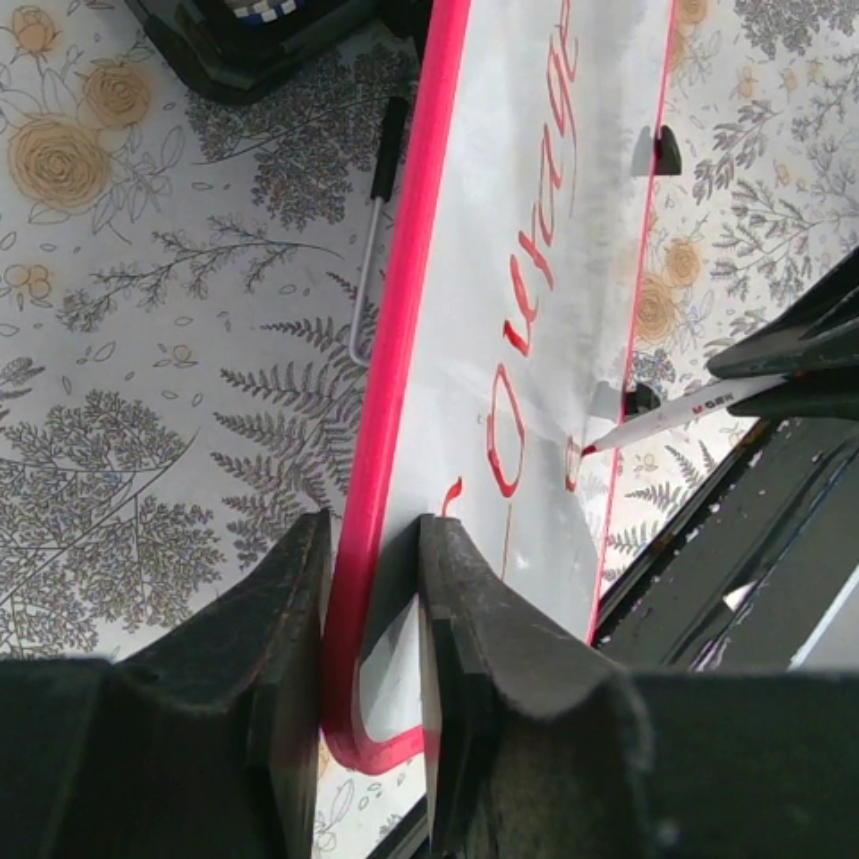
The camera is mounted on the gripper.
[request] Depth reading at the marker seen at (723, 392)?
[reply] 28.1cm
[request] You're trying to reach the marker seen at (723, 392). Move left or right?
[reply] right
